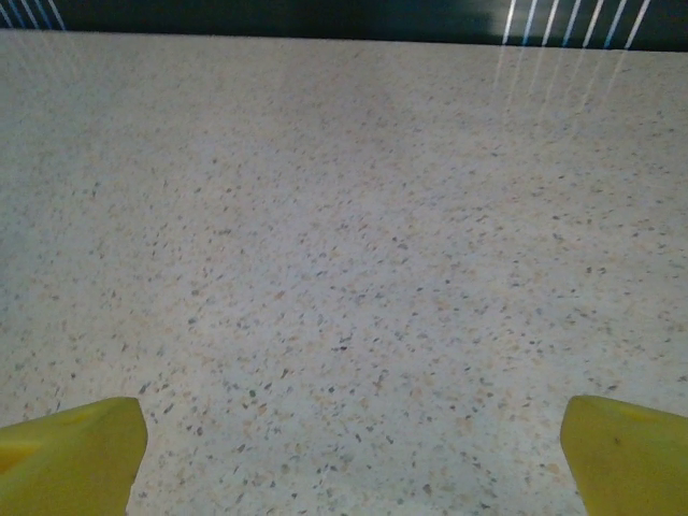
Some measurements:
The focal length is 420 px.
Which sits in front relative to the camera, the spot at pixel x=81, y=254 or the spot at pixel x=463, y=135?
the spot at pixel x=81, y=254
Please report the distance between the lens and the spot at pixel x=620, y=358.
18.0 centimeters
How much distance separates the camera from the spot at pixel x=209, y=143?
30.7 centimeters
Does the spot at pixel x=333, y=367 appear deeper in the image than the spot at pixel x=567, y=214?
no
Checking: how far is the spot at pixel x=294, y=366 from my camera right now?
18.4 centimeters
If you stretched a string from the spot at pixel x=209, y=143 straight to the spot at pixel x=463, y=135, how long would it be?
18.4 centimeters
